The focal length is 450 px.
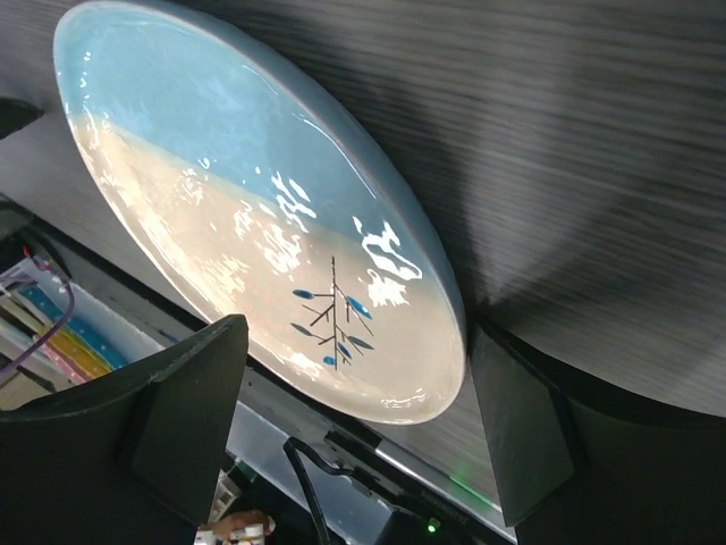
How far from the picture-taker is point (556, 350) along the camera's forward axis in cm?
14.3

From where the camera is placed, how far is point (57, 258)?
0.523 m

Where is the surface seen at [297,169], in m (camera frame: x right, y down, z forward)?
(-0.021, -0.032, 0.140)

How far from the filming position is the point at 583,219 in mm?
106

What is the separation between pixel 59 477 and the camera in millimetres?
60

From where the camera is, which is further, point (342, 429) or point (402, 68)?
point (342, 429)

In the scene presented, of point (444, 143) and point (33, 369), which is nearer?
point (444, 143)

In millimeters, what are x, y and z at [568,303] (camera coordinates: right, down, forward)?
(59, 9, 127)

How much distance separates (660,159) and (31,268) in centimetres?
93.3

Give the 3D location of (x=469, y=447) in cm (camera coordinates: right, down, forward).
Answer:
(5.5, 9.3, 23.4)

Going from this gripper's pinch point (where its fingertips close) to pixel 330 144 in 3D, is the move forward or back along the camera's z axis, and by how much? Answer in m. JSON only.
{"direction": "back", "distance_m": 0.027}

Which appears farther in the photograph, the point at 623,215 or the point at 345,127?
the point at 345,127

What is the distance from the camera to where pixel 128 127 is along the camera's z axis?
0.605 ft

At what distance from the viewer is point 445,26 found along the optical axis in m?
0.094

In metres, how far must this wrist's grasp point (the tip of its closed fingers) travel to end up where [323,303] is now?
0.044

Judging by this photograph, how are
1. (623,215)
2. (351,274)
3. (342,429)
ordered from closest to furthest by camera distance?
(623,215) → (351,274) → (342,429)

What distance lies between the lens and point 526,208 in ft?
0.372

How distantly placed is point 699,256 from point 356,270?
99 mm

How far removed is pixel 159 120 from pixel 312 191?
7.3 cm

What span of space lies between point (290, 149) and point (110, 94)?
0.307 feet

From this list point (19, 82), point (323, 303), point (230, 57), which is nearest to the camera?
point (230, 57)

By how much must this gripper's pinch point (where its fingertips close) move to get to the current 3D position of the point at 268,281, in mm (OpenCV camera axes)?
(-42, -14, 58)

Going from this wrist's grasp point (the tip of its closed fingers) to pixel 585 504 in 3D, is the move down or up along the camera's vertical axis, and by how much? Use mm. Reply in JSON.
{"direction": "down", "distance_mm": 20}

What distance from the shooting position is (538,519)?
0.295 ft

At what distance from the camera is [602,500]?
0.219 feet

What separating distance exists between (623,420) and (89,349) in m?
0.945

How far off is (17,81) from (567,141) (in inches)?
11.59
